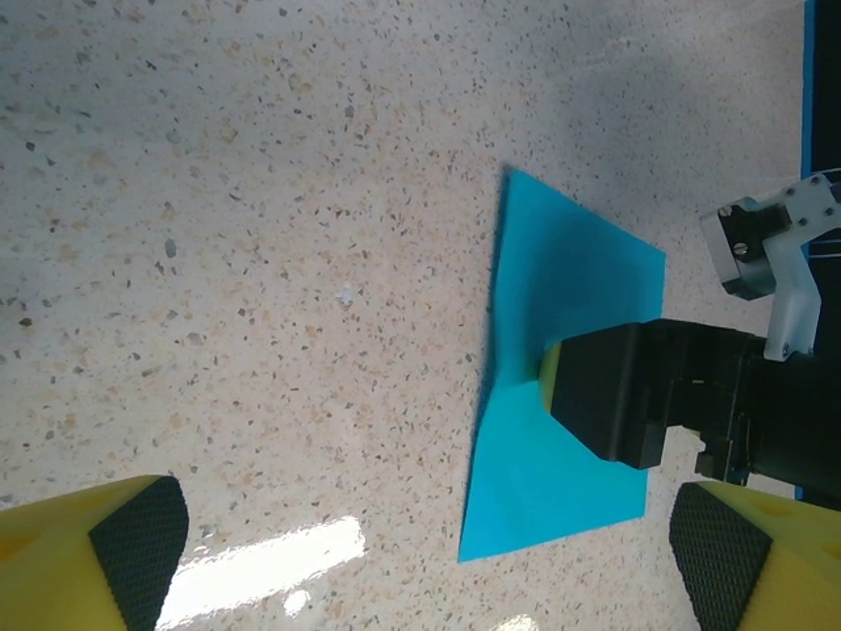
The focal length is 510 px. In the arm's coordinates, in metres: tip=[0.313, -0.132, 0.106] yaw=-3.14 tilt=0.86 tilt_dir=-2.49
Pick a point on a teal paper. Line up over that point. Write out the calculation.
Teal paper: at (573, 275)
Where the gripper would land: (225, 421)
Offset right in the picture ≈ 0.200 m
Offset up in the picture ≈ 0.060 m
Picture right, in the arm's axes = (cos(yaw), sin(yaw)) = (cos(-3.14), sin(-3.14)) = (-1.000, -0.002)
Picture up, in the arm's axes = (-sin(yaw), cos(yaw)) = (0.002, -1.000)
Move = offset right × picture right + offset up × picture up = 0.200 × (-1.000, -0.002) + 0.060 × (0.002, -1.000) = (-0.200, -0.060) m
Target = tip + move = (0.313, -0.132) + (-0.200, -0.060) = (0.113, -0.192) m
Distance to move = √((-0.200)² + (-0.060)²) = 0.209 m
Lined up before the move (within 0.02 m)? 0.209 ≥ 0.02, so no
